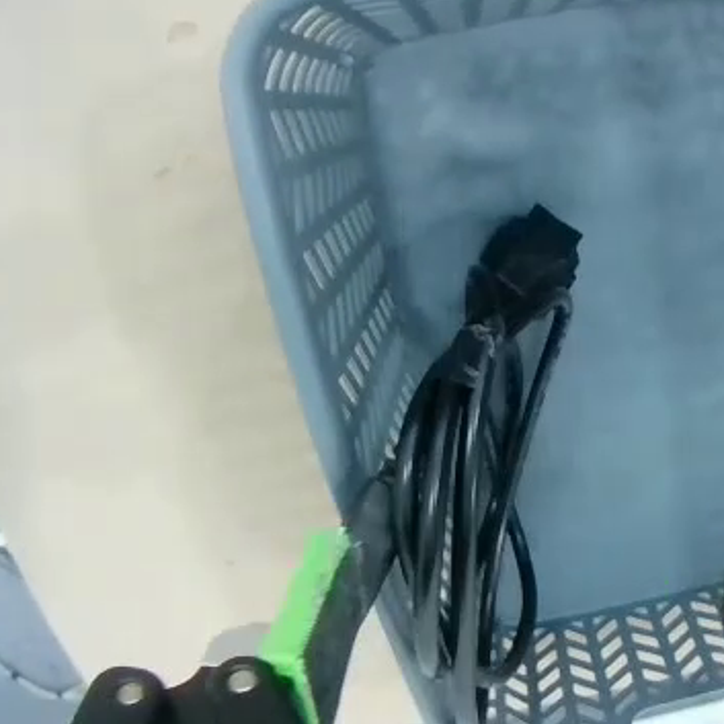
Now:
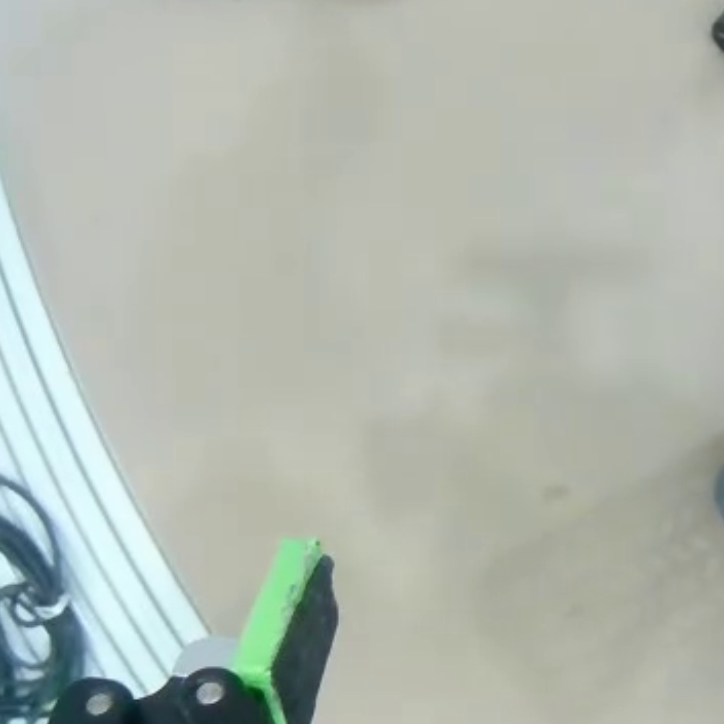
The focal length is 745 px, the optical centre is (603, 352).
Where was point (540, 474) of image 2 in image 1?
[176, 7]
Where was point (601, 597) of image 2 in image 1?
[197, 168]
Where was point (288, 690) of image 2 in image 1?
on the gripper
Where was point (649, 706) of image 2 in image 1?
[221, 326]
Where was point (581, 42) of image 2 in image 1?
out of view
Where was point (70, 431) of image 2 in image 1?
out of view
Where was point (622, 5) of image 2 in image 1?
out of view
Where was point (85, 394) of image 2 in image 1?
out of view
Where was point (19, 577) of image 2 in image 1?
out of view
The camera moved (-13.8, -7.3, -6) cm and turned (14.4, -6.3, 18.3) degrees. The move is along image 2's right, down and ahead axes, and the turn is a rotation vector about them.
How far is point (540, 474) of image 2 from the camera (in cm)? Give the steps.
Same point in image 1: (176, 7)
Lens distortion: too large to triangulate
Depth: about 34.1 cm
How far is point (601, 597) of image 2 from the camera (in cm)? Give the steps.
Same point in image 1: (197, 168)
Lens distortion: too large to triangulate
Depth: about 34.7 cm
